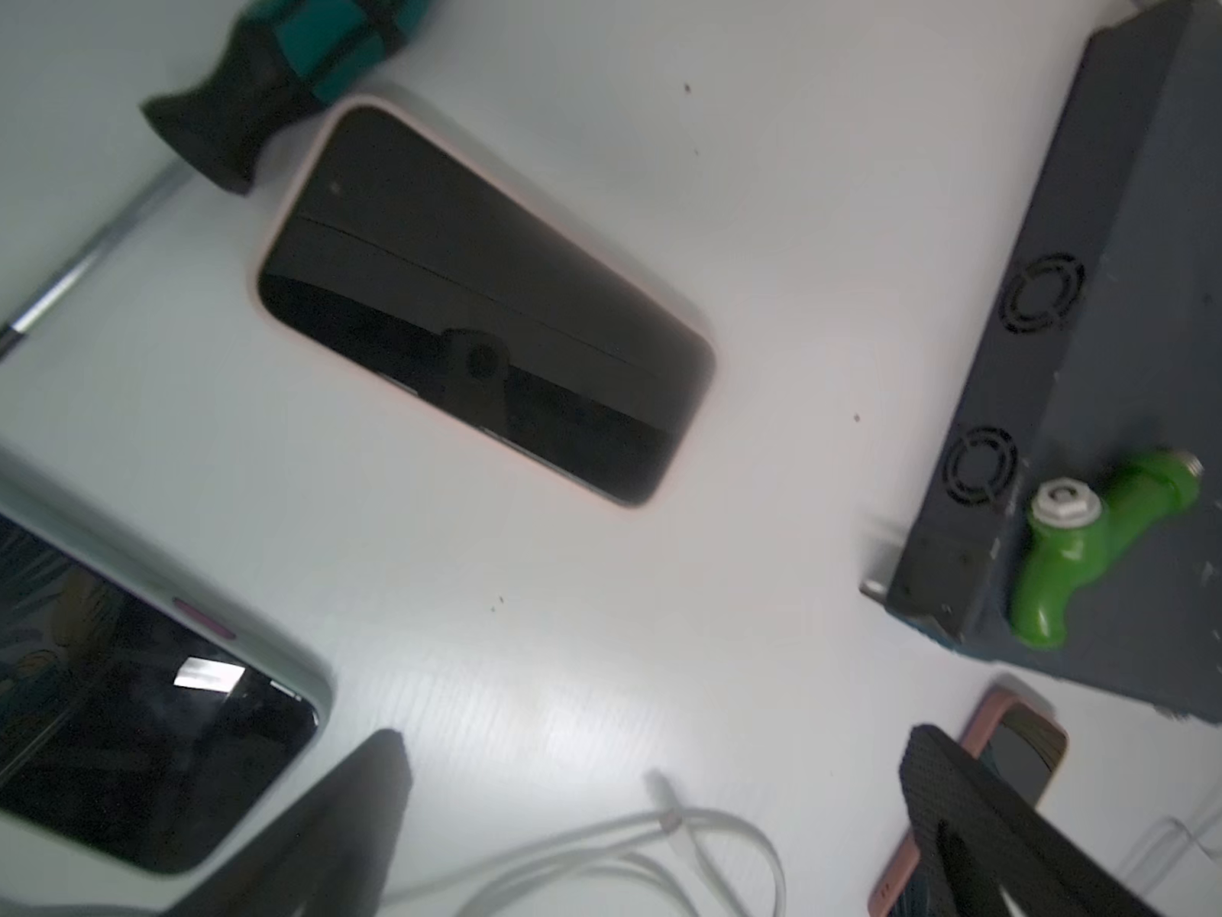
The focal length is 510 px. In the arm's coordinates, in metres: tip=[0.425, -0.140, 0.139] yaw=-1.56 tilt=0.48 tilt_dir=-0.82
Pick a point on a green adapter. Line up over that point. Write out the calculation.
Green adapter: pixel (1084, 529)
Where the gripper would land: (546, 548)
Gap right in the image: about 0.201 m
Gap up in the image: about 0.005 m
Image right, in the arm's axes = (cos(yaw), sin(yaw)) = (cos(-1.56), sin(-1.56)) = (0.011, -1.000)
Image up, in the arm's axes = (-sin(yaw), cos(yaw)) = (1.000, 0.011)
Move = gap right * image right + gap up * image up = 0.201 * (0.011, -1.000) + 0.005 * (1.000, 0.011) = (0.007, -0.201) m
Goal = tip + move = (0.425, -0.140) + (0.007, -0.201) = (0.432, -0.341) m
Distance to move = sqrt(0.007^2 + (-0.201)^2) = 0.201 m
Lined up before the move (within 0.02 m)? 0.201 >= 0.02, so no
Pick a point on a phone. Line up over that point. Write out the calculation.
Phone: pixel (412, 269)
Where the gripper would land: (546, 548)
Gap right in the image: about -0.041 m
Gap up in the image: about 0.095 m
Image right, in the arm's axes = (cos(yaw), sin(yaw)) = (cos(-1.56), sin(-1.56)) = (0.011, -1.000)
Image up, in the arm's axes = (-sin(yaw), cos(yaw)) = (1.000, 0.011)
Move = gap right * image right + gap up * image up = -0.041 * (0.011, -1.000) + 0.095 * (1.000, 0.011) = (0.095, 0.042) m
Goal = tip + move = (0.425, -0.140) + (0.095, 0.042) = (0.520, -0.098) m
Distance to move = sqrt(0.095^2 + 0.042^2) = 0.104 m
Lined up before the move (within 0.02 m)? 0.104 >= 0.02, so no
